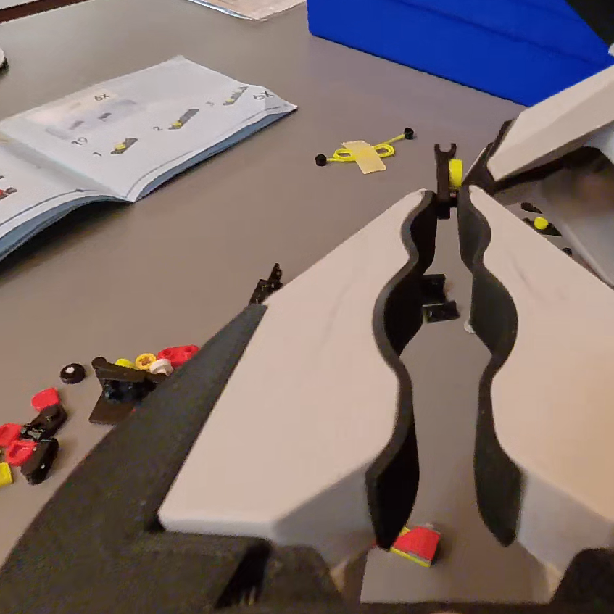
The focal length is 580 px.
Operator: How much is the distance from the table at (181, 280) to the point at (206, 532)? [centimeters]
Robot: about 22.9 centimeters
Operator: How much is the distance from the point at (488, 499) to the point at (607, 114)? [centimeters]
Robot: about 11.2 centimeters
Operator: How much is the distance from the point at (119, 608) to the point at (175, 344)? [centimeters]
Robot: about 20.5 centimeters
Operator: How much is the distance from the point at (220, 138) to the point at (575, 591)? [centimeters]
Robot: about 33.6 centimeters
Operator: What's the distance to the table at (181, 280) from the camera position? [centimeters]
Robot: about 29.2 centimeters
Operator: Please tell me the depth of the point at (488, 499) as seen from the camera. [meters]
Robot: about 0.079 meters
